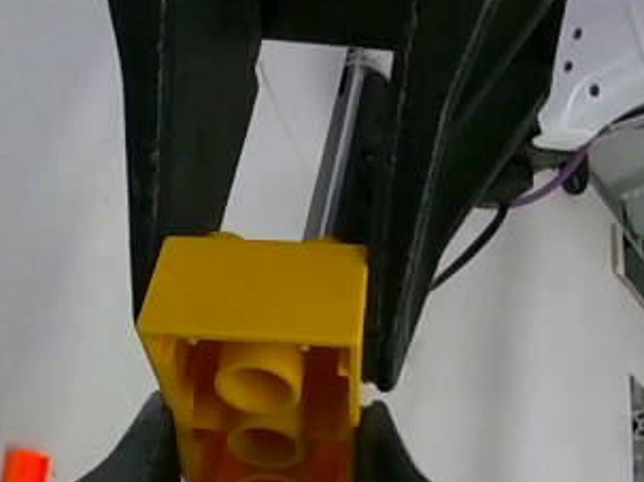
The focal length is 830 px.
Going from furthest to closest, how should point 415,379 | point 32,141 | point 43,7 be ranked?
1. point 415,379
2. point 43,7
3. point 32,141

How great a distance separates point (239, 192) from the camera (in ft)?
1.709

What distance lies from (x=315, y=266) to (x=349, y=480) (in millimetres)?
34

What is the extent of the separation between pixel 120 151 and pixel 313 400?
0.354 meters

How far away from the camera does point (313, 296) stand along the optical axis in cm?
11.7

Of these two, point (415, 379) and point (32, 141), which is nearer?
point (32, 141)

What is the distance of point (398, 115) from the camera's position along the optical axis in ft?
0.394

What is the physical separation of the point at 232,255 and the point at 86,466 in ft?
0.950

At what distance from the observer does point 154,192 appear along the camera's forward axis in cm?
12.8

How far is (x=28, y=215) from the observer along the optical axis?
0.398 meters

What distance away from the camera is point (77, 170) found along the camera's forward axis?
0.428m

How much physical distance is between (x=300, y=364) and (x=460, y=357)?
0.568 meters

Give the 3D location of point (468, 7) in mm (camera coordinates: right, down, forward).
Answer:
(20, -32, 116)

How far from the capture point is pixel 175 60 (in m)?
0.126

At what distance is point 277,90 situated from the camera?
585mm

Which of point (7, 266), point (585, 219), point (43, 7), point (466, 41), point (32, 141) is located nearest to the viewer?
point (466, 41)

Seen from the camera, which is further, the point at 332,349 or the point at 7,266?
the point at 7,266

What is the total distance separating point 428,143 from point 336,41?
0.221ft

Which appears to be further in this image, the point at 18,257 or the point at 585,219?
the point at 585,219

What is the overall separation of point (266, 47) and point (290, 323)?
1.634 feet

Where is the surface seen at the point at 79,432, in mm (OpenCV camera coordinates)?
(-113, 89, 379)

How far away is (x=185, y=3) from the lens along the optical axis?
127 millimetres

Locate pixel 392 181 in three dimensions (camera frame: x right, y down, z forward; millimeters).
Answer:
(10, -8, 122)
